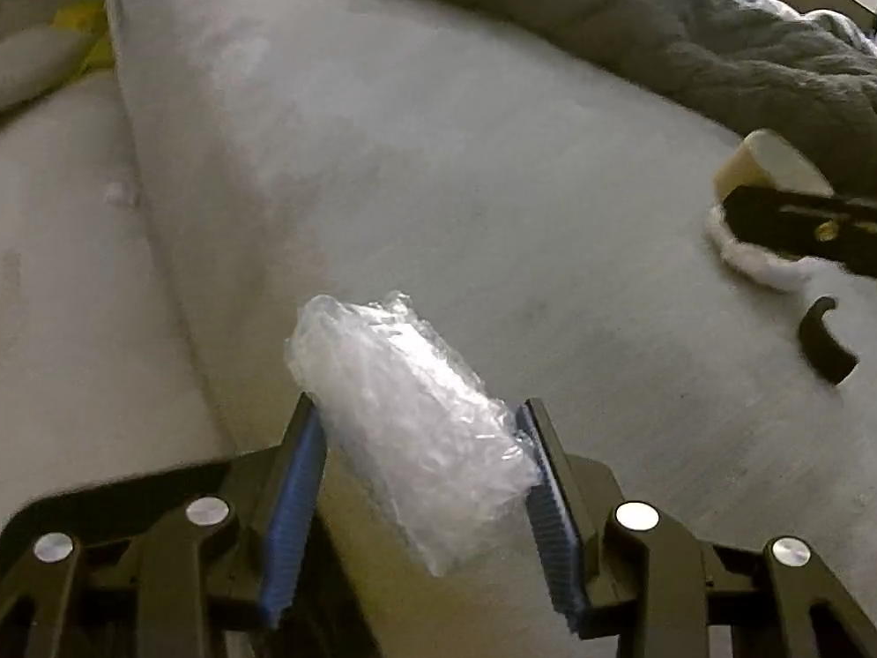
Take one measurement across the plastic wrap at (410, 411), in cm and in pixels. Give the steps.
Actual size ≈ 3.3 cm
Opposite edges: (347, 461), (469, 367)
Apparent size = √((469 - 347)² + (461 - 367)²) = 154 px
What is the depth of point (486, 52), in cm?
41.1
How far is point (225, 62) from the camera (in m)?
0.373
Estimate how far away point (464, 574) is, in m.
0.166
